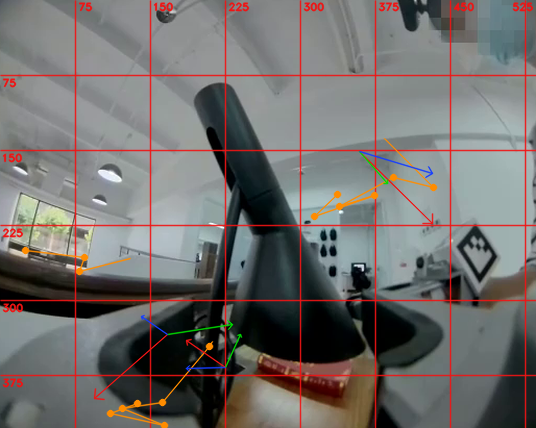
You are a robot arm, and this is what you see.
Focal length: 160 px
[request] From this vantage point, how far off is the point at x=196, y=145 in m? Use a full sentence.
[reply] The picture puts the point at x=196, y=145 at a depth of 3.22 m.
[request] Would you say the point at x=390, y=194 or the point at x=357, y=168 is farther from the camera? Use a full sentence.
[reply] Of the two, the point at x=390, y=194 and the point at x=357, y=168, the farther is the point at x=357, y=168.
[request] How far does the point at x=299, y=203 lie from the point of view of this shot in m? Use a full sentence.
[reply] The picture puts the point at x=299, y=203 at a depth of 3.71 m.
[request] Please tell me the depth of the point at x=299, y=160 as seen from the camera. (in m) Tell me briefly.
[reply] The camera depth at the point at x=299, y=160 is 1.69 m.
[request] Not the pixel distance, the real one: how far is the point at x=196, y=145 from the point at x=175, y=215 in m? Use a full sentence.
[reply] In the real scene, the point at x=196, y=145 and the point at x=175, y=215 are separated by 1.62 m, point to point.
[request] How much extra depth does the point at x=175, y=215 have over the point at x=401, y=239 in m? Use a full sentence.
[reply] The additional distance from the camera to the point at x=175, y=215, beyond the point at x=401, y=239, is 0.88 m.
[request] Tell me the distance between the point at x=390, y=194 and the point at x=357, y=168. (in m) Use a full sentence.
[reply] Taking depth into account, the point at x=390, y=194 and the point at x=357, y=168 are 0.93 m apart.
